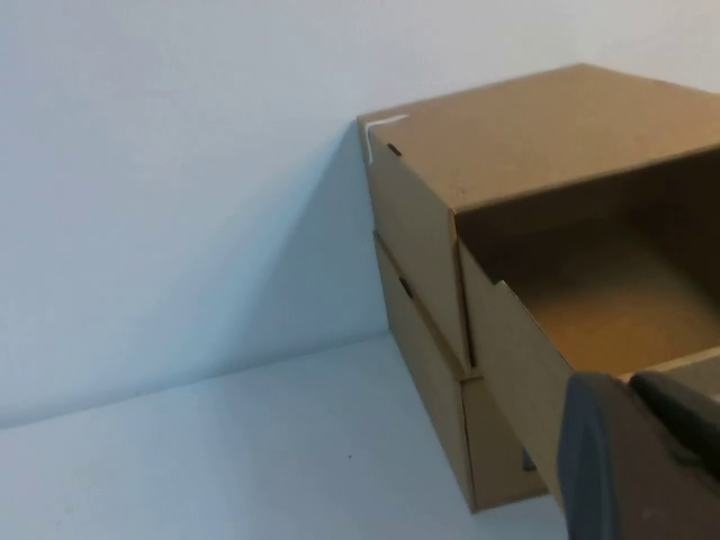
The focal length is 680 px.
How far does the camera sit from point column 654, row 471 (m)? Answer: I'd estimate 0.083 m.
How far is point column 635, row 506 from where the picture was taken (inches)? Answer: 3.0 in from the camera.
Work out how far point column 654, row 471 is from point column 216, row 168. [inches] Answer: Roughly 26.0 in in a straight line.
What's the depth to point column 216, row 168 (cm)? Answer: Its depth is about 70.4 cm.
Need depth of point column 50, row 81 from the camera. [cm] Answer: Point column 50, row 81 sits about 63.6 cm away.
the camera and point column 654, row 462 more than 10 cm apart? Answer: No
